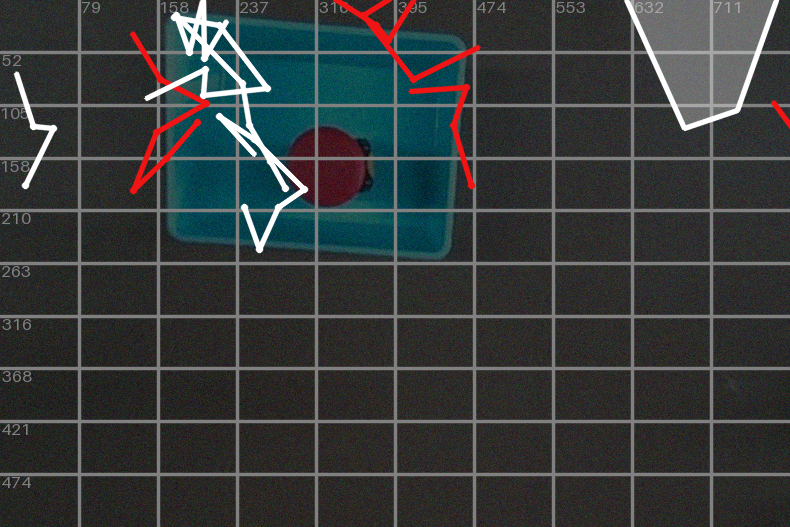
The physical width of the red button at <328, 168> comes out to 40 mm.
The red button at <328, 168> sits 353 mm from the camera.
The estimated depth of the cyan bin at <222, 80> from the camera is 415 mm.
